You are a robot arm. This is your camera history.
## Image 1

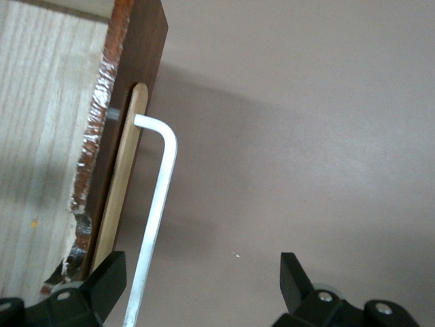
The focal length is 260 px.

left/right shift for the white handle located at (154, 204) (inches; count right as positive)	-1.0
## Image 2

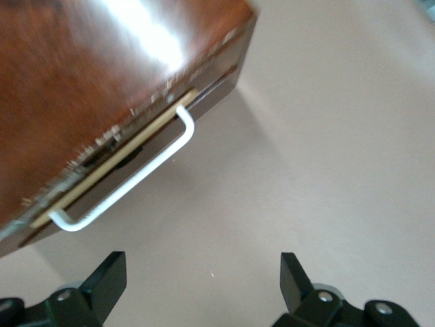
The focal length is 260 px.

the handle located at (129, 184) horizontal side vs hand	left
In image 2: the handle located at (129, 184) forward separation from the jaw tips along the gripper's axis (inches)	3.7
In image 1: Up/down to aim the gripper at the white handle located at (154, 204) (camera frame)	up
